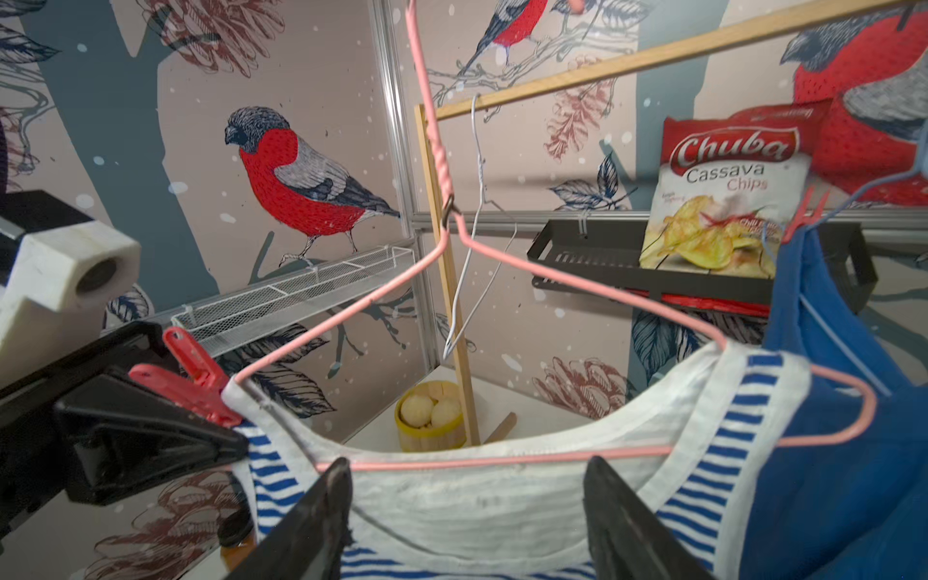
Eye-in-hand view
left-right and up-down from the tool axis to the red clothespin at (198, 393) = Left by 14cm and down by 4cm
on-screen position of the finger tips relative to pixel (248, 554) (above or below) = Above
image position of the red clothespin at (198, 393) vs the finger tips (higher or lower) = Higher
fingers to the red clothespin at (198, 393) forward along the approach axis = 7cm
